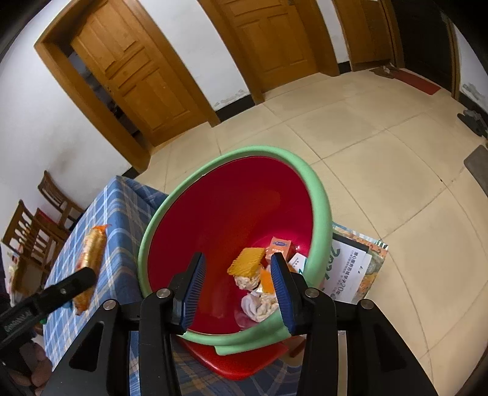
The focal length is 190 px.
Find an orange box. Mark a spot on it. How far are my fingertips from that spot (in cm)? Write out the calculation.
Where the fingertips would meet: pixel (241, 260), depth ≈ 12.9 cm
Orange box: pixel (285, 246), depth ≈ 36.0 cm
Forward = object depth - fingertip depth = 36.0 - 12.9 = 23.1 cm
Right of the fingertips ≈ 8.9 cm
Down from the fingertips ≈ 3.9 cm
Total distance = √(forward² + right² + down²) = √(23.1² + 8.9² + 3.9²) = 25.1 cm
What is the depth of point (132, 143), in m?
1.62
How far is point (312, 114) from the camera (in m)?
1.11
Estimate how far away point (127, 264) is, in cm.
19.8
